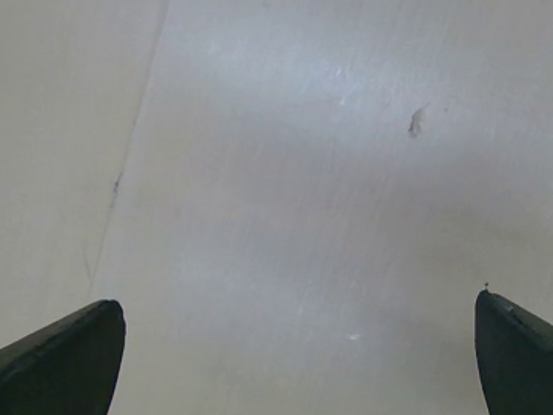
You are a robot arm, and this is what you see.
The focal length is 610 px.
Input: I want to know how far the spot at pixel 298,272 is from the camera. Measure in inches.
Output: Roughly 11.1 in from the viewpoint.
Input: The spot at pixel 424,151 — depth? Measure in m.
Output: About 0.256 m.
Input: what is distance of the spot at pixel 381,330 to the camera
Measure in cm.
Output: Looks like 26.6 cm.
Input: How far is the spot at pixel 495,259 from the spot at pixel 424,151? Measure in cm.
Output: About 5.4 cm, straight-line.
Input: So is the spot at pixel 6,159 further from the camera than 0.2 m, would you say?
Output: yes
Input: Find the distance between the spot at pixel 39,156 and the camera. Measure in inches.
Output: Somewhere near 13.6 in.
